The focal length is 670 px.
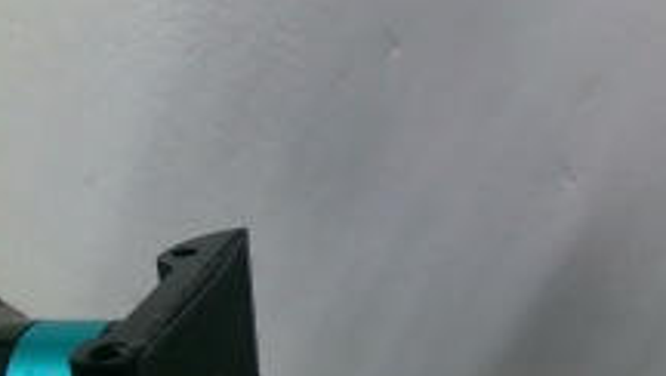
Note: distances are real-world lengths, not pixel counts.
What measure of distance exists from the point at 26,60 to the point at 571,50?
120 millimetres

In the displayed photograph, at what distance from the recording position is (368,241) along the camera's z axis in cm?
14.7

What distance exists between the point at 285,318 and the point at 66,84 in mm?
72

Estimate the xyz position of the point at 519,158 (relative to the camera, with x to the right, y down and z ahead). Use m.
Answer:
(0.038, -0.006, 0.133)

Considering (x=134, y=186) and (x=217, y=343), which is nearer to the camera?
(x=217, y=343)

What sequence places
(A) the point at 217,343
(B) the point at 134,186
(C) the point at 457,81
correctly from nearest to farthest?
(A) the point at 217,343
(C) the point at 457,81
(B) the point at 134,186

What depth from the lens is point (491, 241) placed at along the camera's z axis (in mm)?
138

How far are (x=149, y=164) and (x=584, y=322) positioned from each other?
0.103 meters

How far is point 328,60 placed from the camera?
0.464 ft

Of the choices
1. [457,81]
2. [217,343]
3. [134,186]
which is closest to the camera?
[217,343]

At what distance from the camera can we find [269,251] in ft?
0.506

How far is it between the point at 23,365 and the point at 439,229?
0.278 feet

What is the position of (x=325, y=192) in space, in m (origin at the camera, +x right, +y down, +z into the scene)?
(-0.001, 0.001, 0.147)

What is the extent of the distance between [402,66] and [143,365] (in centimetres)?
8.6

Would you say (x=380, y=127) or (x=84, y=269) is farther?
(x=84, y=269)

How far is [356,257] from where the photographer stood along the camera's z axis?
0.148 metres

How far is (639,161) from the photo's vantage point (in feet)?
0.415

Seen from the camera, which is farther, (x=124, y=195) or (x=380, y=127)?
(x=124, y=195)

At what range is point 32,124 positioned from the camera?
0.545ft

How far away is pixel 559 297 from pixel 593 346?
1.3 centimetres

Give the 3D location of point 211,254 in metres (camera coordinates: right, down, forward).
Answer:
(-0.017, 0.009, 0.096)

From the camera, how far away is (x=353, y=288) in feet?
0.492

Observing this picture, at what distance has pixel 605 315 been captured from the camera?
0.440ft
